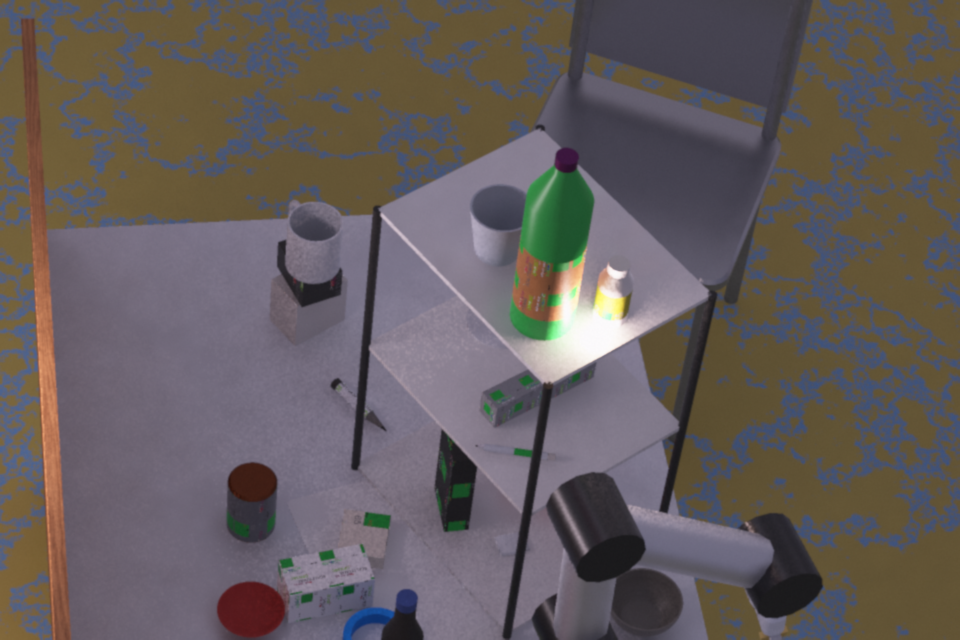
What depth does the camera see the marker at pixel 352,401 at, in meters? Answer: 4.44m.
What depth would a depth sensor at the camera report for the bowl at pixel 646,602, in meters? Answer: 4.25m.
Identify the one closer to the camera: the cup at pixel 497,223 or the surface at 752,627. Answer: The cup at pixel 497,223.
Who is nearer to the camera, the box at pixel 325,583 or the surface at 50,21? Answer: The box at pixel 325,583.
